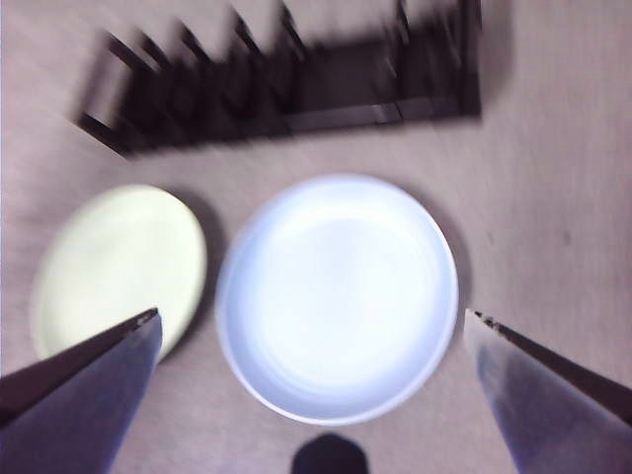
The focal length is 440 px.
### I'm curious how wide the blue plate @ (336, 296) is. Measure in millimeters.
About 211 mm.

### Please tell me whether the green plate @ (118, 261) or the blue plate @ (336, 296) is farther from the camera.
The green plate lies farther out.

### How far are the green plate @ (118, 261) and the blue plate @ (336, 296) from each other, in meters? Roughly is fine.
The distance is about 0.25 m.

